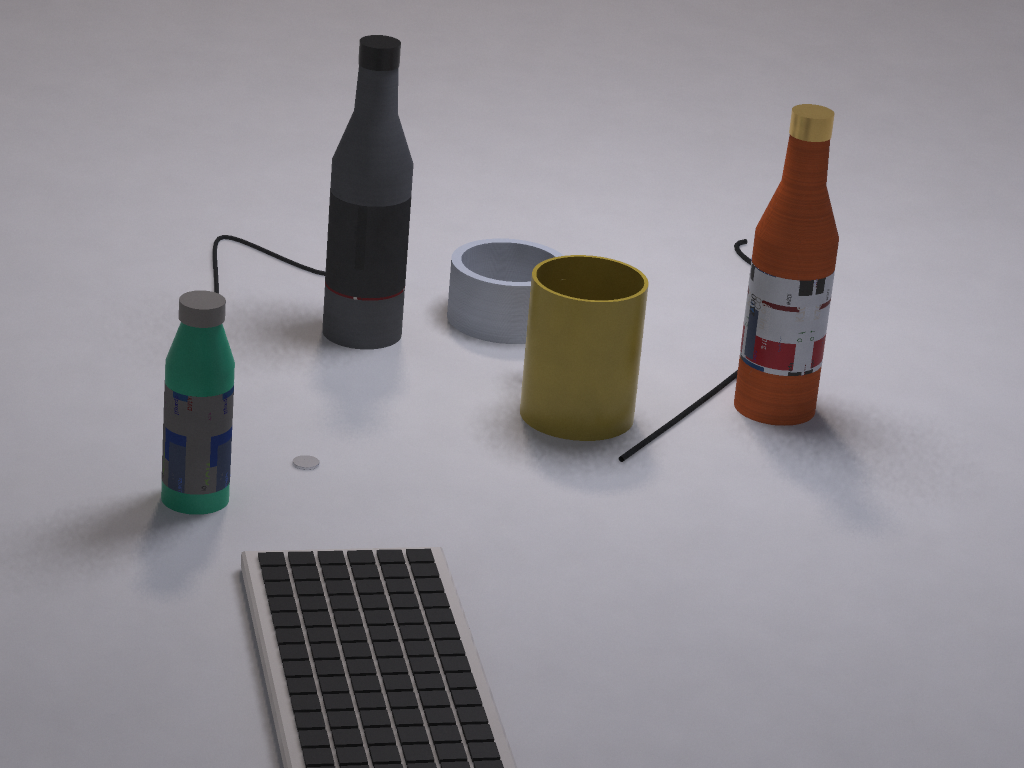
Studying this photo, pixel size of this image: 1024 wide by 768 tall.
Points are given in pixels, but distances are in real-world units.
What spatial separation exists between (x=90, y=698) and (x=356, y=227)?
53.6 cm

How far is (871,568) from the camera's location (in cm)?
193.4

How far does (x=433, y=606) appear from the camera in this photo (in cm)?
180.9

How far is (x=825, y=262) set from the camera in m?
2.071

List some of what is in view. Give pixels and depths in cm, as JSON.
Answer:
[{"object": "mug", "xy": [583, 347], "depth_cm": 203.9}]

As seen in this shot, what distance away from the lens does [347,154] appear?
2.125m

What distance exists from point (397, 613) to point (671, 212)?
76.5cm

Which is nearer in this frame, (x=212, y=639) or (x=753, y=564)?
(x=212, y=639)

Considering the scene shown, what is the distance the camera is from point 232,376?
6.239ft

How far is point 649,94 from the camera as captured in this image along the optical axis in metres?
2.740

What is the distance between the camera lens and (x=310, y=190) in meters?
2.456

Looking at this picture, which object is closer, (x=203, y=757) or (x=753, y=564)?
(x=203, y=757)

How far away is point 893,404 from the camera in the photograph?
7.108 ft

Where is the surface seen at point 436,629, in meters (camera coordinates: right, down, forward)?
(-0.046, 0.150, 1.783)

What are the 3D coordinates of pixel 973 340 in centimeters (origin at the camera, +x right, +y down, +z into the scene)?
(36.1, -3.4, 228.4)

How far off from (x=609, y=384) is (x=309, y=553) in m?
0.300

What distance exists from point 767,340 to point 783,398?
46 mm

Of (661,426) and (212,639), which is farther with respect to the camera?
(661,426)
